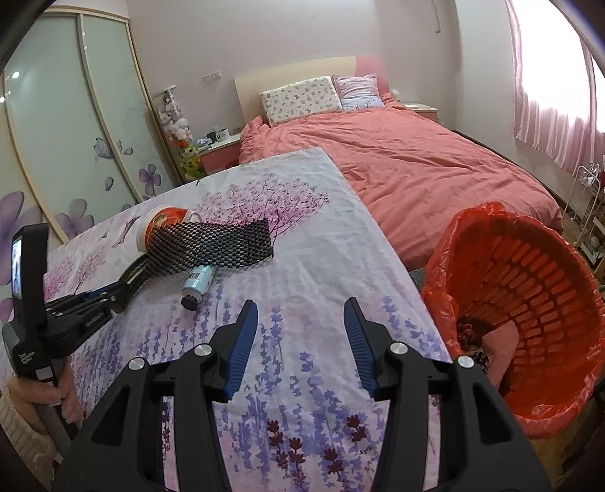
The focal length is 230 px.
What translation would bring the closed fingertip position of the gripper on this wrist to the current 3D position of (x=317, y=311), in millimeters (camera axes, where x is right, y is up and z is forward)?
(12, -16, 57)

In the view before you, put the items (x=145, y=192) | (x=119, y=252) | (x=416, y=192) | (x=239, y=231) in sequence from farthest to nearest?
(x=145, y=192) → (x=416, y=192) → (x=119, y=252) → (x=239, y=231)

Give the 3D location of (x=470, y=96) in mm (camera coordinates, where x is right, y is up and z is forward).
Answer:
(2025, 1808, 1796)

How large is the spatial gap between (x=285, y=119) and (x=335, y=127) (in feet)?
1.713

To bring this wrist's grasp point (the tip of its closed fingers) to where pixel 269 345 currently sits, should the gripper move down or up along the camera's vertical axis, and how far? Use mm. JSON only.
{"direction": "down", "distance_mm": 41}

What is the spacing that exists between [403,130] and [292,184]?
1.305 m

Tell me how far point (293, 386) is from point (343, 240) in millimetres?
150

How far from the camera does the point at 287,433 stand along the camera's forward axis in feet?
0.388

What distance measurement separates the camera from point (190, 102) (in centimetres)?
177.3

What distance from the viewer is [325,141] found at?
50.75 inches

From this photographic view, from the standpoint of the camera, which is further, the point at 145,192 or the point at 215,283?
the point at 145,192

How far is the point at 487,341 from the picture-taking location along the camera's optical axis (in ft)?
0.967

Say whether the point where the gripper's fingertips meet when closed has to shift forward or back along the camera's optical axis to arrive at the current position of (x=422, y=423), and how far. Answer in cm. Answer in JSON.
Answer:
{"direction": "back", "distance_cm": 8.7}

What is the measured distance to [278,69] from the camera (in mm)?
1691

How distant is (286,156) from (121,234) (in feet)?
1.266

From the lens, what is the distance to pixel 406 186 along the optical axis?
76.9 cm

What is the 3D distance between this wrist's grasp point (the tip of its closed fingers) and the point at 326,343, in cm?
5.2

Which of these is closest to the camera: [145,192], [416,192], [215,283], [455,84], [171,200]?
[215,283]

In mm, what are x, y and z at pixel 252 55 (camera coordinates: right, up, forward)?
(-467, 1801, 1605)

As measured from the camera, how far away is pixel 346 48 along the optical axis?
1662 mm

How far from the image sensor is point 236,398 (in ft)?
0.464

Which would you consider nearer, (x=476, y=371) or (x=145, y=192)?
(x=476, y=371)

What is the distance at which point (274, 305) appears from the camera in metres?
0.200

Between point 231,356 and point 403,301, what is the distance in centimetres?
14.4

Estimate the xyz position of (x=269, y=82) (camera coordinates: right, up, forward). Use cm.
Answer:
(-30.4, 151.5, 174.6)

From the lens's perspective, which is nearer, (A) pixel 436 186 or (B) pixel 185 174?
(A) pixel 436 186

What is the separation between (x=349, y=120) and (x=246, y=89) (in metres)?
1.022
